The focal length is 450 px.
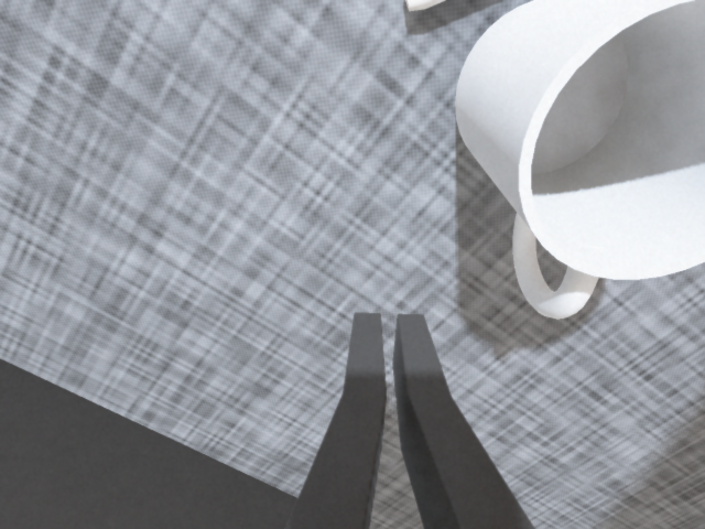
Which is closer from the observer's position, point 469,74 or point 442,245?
point 469,74

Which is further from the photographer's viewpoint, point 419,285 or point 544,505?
point 544,505

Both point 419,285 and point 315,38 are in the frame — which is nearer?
point 315,38

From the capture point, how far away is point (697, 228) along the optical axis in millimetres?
135

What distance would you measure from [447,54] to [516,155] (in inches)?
3.66

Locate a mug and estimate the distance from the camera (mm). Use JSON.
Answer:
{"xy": [593, 138], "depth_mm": 202}

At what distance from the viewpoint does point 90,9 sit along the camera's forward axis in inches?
7.27

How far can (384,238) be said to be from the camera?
0.233 metres

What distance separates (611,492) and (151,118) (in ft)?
1.278

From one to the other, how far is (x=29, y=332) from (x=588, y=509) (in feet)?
1.343

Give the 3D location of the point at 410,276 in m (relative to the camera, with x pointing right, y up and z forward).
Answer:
(0.032, -0.006, 0.244)

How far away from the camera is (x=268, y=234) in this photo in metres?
0.233

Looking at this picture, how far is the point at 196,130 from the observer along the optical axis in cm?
20.8

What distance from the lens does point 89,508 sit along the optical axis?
0.444 m

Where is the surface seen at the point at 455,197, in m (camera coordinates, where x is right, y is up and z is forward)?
(0.051, 0.033, 0.221)

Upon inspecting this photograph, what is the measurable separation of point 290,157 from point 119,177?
0.282 feet

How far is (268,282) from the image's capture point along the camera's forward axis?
24.8 cm

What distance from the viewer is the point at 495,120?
138 millimetres
